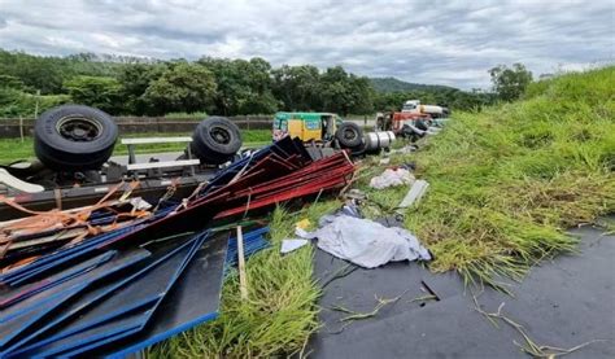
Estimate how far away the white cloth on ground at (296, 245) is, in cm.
276.4
